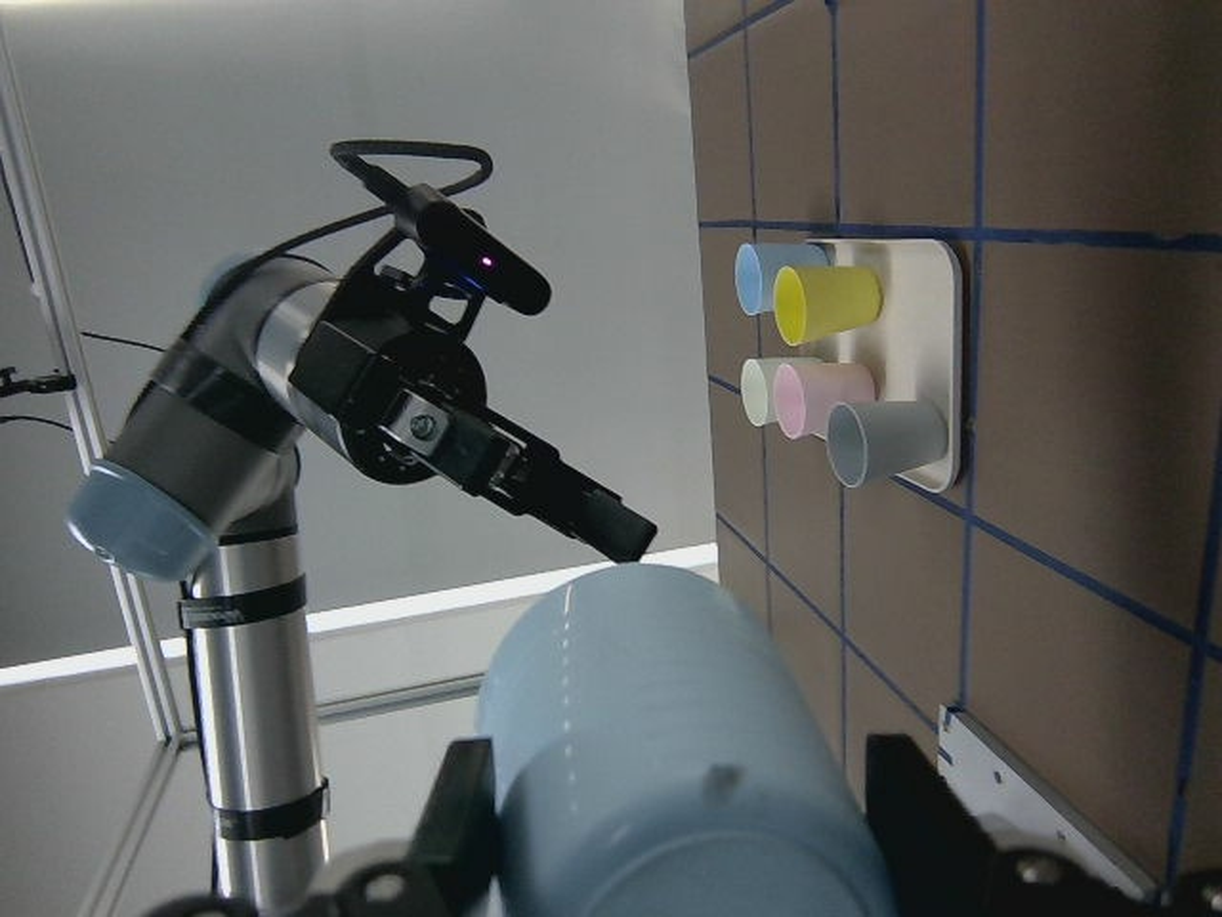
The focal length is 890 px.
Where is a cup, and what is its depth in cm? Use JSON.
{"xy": [881, 438], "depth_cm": 75.2}
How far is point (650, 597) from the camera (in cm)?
17.9
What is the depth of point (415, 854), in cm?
11.6
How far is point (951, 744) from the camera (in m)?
0.830
